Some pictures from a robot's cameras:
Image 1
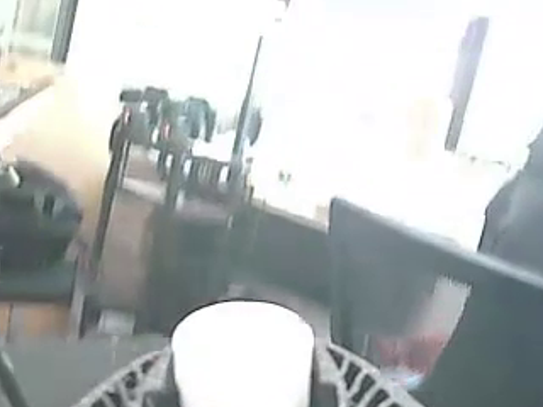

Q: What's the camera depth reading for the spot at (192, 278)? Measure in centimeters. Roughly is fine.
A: 202cm
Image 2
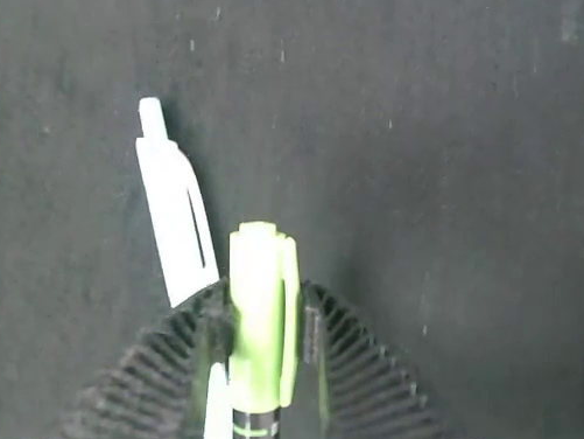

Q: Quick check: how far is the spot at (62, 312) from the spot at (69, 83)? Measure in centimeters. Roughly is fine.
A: 7cm
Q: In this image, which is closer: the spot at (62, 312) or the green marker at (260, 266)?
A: the green marker at (260, 266)
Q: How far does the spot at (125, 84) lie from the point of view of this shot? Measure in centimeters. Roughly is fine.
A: 15cm
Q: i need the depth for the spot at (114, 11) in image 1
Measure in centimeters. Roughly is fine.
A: 293cm
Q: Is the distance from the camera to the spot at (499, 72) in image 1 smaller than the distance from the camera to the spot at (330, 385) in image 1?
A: nope
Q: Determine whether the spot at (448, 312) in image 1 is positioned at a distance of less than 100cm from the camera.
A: yep
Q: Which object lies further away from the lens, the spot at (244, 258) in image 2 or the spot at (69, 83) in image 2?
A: the spot at (69, 83) in image 2
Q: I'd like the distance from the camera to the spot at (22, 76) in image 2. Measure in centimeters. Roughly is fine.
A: 15cm
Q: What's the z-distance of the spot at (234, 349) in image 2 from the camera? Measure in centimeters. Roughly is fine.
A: 12cm
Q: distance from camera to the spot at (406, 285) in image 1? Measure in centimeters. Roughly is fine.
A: 79cm
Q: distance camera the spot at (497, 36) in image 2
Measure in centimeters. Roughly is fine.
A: 14cm
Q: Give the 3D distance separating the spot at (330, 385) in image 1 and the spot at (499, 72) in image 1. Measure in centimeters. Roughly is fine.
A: 239cm
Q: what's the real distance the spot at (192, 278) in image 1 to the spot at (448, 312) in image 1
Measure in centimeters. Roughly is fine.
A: 131cm
